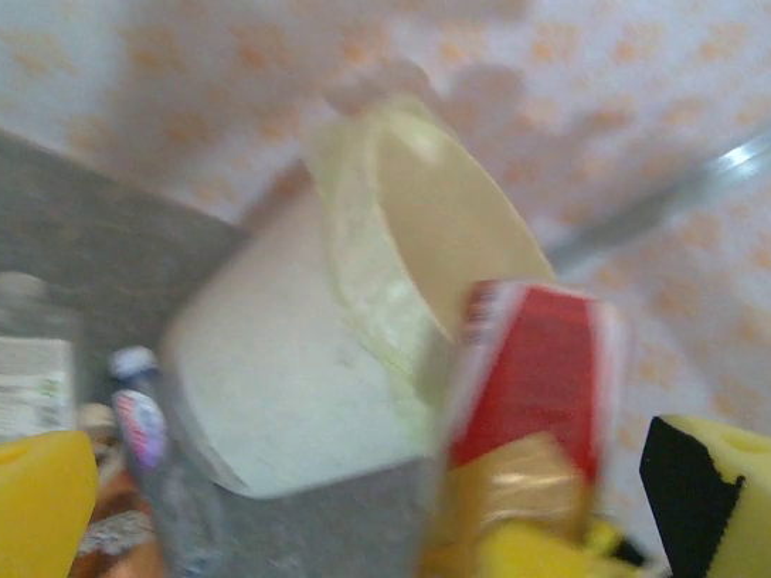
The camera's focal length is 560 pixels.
The plastic bottle at pixel (x=16, y=383) lies ahead of the gripper tips, along the gripper axis, by 8.7 inches.
Measured sideways from the fingers, the position of the plastic bottle at pixel (x=16, y=383) is 9.4 inches to the left.
